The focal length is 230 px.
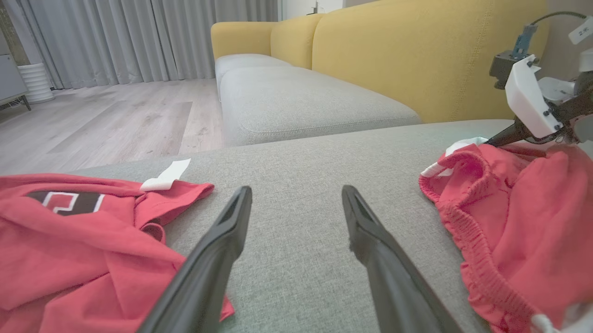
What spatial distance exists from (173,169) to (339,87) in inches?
27.93

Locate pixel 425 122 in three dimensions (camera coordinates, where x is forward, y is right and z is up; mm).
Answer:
(712, 406, 172)

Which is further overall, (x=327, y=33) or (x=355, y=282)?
(x=327, y=33)

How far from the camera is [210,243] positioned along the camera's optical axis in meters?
0.07

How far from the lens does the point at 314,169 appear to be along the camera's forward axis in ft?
0.93

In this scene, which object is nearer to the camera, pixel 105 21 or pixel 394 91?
pixel 394 91

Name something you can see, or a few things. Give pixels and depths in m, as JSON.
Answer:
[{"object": "pale wooden floor", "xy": [116, 115], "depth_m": 1.720}, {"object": "yellow upholstered sofa", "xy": [416, 55], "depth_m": 0.706}]

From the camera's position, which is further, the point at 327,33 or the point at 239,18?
the point at 239,18

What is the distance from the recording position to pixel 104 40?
2.59 metres

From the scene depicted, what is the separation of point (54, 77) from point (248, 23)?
2.48 meters

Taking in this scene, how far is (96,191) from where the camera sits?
18.5cm

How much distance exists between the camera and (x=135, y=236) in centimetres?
14.5

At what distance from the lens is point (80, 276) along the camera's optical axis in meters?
0.13

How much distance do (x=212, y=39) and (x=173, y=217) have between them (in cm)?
274.2

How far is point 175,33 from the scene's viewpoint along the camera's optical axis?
9.129ft

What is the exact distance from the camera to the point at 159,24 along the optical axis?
268.5 cm

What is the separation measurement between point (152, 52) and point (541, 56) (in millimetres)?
3585

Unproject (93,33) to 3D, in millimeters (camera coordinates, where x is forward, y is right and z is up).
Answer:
(2499, -2393, 1683)
